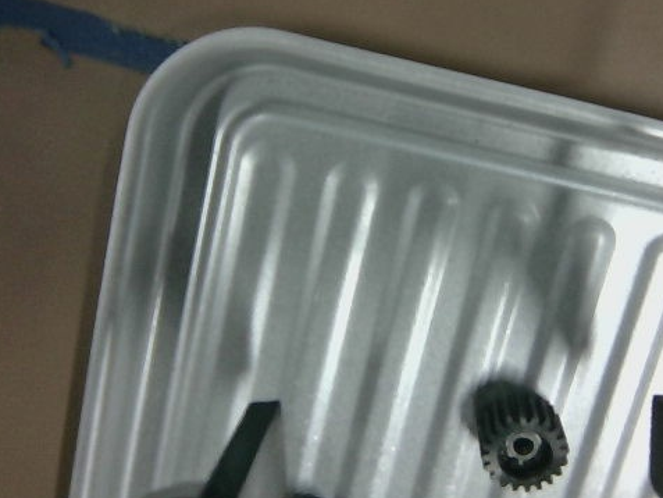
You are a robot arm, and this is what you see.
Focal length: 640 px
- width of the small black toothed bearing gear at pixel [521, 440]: 2.0 centimeters
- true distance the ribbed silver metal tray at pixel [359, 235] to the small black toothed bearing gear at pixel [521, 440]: 6.5 centimeters
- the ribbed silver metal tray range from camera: 15.4 centimeters
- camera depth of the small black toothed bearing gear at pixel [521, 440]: 15.8 centimeters
